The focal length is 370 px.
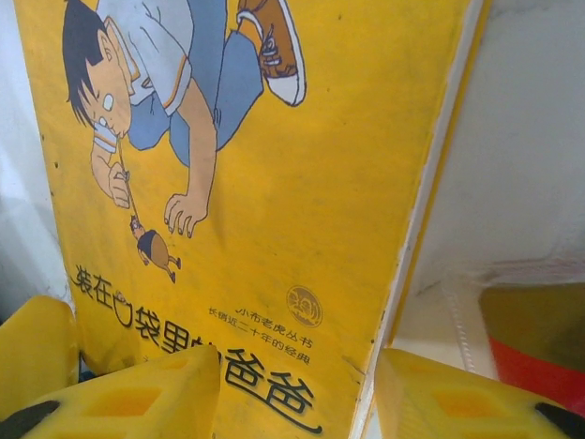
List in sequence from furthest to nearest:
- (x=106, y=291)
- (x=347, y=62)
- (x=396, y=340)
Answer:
(x=106, y=291) → (x=396, y=340) → (x=347, y=62)

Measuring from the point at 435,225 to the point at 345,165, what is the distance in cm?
2.5

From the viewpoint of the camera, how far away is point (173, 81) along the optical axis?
8.8 cm

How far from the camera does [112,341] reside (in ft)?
0.505

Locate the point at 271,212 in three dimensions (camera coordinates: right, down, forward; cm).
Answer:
(-0.5, -0.2, 8.3)

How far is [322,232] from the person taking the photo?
0.077m

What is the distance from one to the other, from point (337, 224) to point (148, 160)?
0.059 metres

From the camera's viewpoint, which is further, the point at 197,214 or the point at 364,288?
the point at 197,214

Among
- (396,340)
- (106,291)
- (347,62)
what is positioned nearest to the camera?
(347,62)

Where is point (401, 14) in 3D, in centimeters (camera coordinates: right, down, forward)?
(1.7, -3.2, 5.7)

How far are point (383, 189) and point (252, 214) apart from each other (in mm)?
32

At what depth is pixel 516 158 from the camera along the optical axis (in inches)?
2.64

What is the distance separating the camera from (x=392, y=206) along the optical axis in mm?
68

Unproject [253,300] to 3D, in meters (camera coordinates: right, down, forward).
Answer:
(-0.010, 0.021, 0.095)

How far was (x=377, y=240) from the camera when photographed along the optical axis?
0.072m

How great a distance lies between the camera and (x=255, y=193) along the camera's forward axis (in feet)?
0.276

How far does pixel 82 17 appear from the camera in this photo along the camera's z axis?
100 mm

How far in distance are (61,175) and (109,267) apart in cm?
3.8

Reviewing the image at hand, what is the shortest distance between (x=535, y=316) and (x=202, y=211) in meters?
0.078

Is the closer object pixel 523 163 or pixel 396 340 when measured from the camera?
pixel 523 163

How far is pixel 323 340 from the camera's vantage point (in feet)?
0.285
